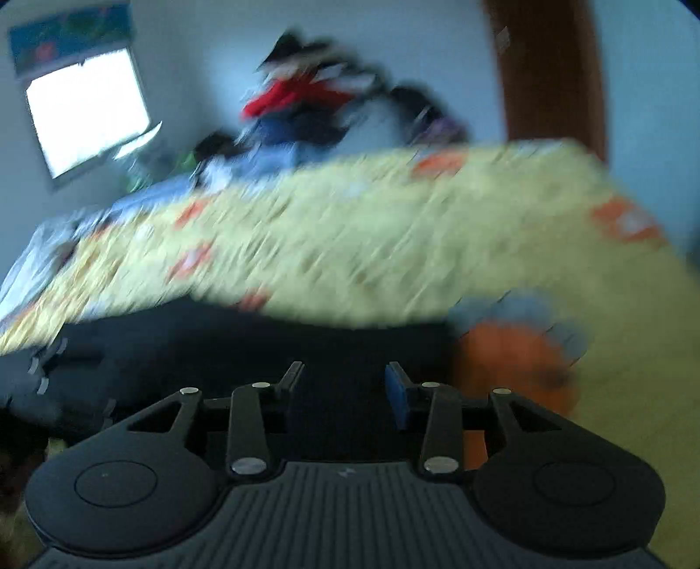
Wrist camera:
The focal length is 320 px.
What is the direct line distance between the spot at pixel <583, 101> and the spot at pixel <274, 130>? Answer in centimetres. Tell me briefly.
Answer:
221.6 centimeters
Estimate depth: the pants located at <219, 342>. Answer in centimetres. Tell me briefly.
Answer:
Roughly 26.0 centimeters.
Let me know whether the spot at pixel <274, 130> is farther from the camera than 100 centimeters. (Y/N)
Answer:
Y.
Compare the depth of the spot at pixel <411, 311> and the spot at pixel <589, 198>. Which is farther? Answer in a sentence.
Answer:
My answer is the spot at pixel <589, 198>.
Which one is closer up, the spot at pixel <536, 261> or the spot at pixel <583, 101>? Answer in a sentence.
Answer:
The spot at pixel <536, 261> is closer to the camera.
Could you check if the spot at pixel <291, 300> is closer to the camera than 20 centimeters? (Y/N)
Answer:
N.
